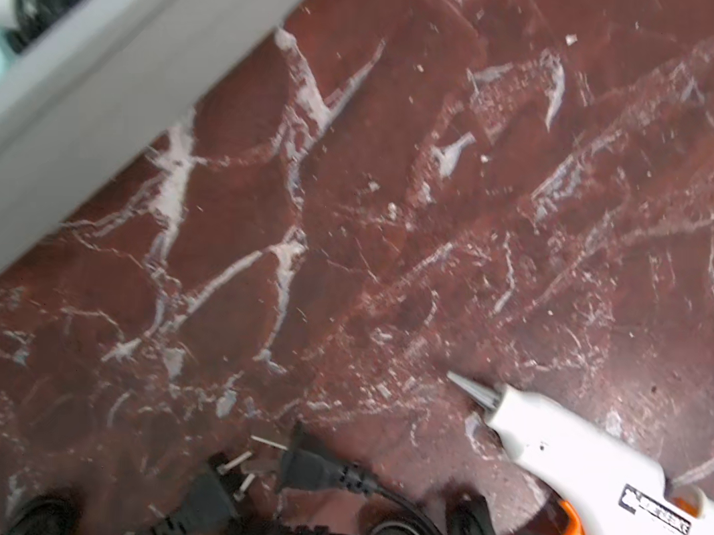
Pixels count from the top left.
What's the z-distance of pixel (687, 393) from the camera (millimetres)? Roughly 204 millimetres from the viewpoint.
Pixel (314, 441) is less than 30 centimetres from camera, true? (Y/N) Y
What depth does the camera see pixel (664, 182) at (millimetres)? Roughly 223 millimetres.
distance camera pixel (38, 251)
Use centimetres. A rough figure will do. Estimated at 22 centimetres.
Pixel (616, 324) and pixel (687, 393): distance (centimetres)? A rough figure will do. I get 4 centimetres.
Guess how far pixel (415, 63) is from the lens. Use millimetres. About 239 millimetres from the camera.
